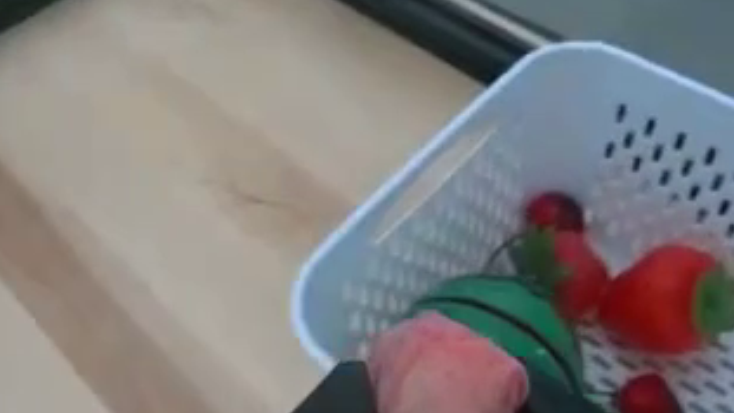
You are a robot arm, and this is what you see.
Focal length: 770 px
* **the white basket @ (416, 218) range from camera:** 24.6 cm.
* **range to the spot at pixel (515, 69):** 25.5 cm.
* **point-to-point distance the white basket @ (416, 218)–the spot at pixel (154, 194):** 15.1 cm.
